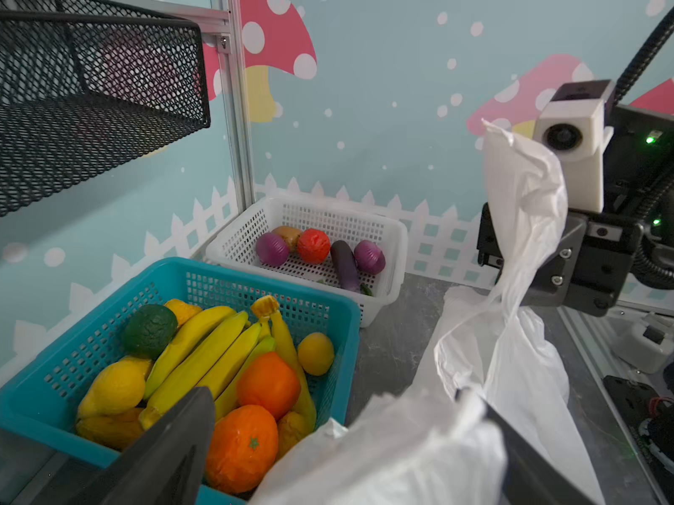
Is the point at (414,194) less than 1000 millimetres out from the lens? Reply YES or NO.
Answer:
YES.
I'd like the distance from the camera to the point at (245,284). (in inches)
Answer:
It's 18.0 inches away.
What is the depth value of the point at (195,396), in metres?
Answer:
Looks like 0.087 metres.
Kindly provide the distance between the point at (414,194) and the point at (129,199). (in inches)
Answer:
20.3 inches or so.
